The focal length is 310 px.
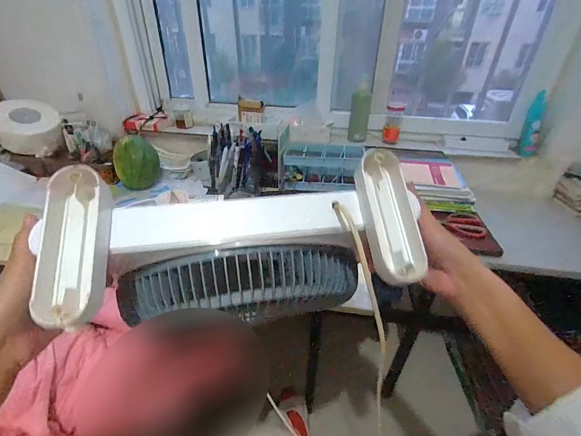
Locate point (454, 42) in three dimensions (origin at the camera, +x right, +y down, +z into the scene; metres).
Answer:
(0.671, -0.716, 1.246)

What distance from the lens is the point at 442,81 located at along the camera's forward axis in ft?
4.23

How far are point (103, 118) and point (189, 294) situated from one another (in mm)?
1101

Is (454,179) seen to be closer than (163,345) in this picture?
No

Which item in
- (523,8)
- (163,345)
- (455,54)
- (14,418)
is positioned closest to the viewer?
(14,418)

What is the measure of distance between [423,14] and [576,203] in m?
0.88

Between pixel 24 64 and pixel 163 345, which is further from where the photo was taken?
pixel 24 64

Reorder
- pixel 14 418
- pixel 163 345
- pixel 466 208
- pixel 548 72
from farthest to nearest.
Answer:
pixel 548 72 → pixel 466 208 → pixel 163 345 → pixel 14 418

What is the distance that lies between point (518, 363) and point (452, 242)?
0.13 meters

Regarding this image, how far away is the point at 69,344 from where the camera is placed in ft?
1.77

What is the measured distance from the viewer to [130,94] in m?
1.21

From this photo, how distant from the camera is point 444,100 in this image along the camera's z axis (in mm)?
1304

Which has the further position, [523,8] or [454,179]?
[523,8]

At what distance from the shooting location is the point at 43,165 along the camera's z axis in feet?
3.56

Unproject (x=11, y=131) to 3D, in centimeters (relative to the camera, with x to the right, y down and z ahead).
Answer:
(-93.3, -28.9, 102.2)

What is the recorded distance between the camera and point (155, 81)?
4.101 feet

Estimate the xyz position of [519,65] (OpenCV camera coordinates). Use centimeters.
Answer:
(80.3, -53.2, 106.7)

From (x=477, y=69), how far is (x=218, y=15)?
1.05 metres

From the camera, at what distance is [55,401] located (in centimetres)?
49.8

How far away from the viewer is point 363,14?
0.99 m

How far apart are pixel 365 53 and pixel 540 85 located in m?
0.58

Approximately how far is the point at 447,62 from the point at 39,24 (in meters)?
1.55

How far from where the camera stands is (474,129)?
118.2 centimetres
